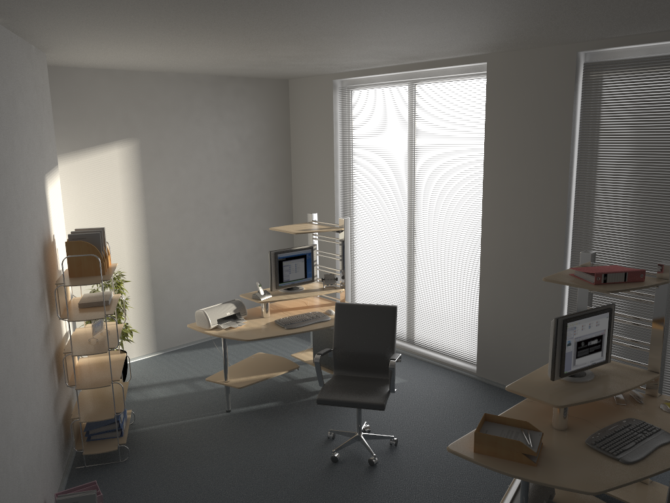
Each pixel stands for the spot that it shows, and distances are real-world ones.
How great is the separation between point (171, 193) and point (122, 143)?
73 cm

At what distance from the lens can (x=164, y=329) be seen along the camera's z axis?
640 centimetres

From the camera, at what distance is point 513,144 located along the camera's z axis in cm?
496

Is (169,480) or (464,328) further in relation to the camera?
(464,328)

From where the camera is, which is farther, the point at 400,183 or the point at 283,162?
the point at 283,162

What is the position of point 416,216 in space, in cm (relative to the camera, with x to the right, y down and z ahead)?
(86, -37, 612)

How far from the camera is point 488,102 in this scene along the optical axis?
508 centimetres

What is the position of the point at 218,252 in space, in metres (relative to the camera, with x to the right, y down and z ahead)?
(-1.35, 0.01, 6.73)

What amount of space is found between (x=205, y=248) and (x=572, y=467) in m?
4.73

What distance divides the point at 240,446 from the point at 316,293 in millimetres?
1545

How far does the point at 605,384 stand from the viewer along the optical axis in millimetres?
3376

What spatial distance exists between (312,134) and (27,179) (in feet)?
12.2

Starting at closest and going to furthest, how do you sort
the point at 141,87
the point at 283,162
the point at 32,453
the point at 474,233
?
the point at 32,453 → the point at 474,233 → the point at 141,87 → the point at 283,162

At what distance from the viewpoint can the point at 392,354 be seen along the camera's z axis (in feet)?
14.4

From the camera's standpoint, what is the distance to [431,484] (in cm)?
395

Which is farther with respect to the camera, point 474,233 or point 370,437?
point 474,233

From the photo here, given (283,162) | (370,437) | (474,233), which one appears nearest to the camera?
(370,437)

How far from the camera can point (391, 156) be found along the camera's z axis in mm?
6254

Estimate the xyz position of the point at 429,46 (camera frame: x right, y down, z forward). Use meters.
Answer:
(0.73, -1.58, 4.46)

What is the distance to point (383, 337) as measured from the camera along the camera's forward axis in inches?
174

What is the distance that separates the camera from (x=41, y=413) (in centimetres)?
362

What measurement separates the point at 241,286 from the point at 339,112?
237 cm

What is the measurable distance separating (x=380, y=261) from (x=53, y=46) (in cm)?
375
